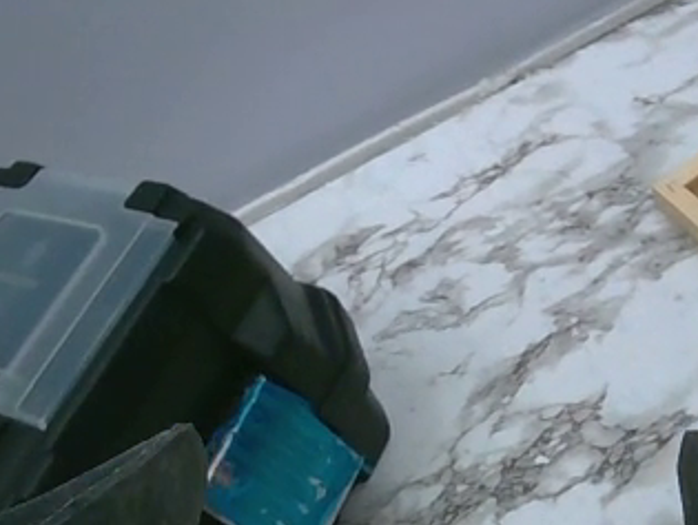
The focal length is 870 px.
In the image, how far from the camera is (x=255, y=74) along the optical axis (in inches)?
25.99

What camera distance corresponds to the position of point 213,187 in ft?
2.340

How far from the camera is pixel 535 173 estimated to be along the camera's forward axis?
0.616 meters

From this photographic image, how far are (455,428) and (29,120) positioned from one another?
36.1 centimetres

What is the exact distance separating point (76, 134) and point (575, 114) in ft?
1.167

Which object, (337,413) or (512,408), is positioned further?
(512,408)

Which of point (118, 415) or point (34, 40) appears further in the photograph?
point (34, 40)

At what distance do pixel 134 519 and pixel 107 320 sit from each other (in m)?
0.260

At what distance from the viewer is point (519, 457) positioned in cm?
48.3

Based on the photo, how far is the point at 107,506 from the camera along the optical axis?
4.45 inches

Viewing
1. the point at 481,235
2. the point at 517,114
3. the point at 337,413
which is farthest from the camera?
the point at 517,114

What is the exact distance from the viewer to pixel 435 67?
696 millimetres

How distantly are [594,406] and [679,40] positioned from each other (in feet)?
1.030

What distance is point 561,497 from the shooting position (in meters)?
0.457

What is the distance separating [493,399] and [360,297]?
0.453ft

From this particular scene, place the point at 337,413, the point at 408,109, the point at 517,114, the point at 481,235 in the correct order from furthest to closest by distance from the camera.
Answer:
the point at 408,109, the point at 517,114, the point at 481,235, the point at 337,413

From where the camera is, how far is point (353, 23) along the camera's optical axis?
25.73 inches

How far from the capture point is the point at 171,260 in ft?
1.251

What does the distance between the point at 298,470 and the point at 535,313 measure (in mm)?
204

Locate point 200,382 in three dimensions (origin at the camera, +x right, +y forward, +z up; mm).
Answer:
(-64, 391, -53)

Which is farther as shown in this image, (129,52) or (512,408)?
(129,52)

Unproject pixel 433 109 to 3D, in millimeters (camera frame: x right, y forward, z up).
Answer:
(70, 716, 123)

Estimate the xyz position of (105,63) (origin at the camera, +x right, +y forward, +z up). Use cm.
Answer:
(-16.0, 62.4, 13.2)
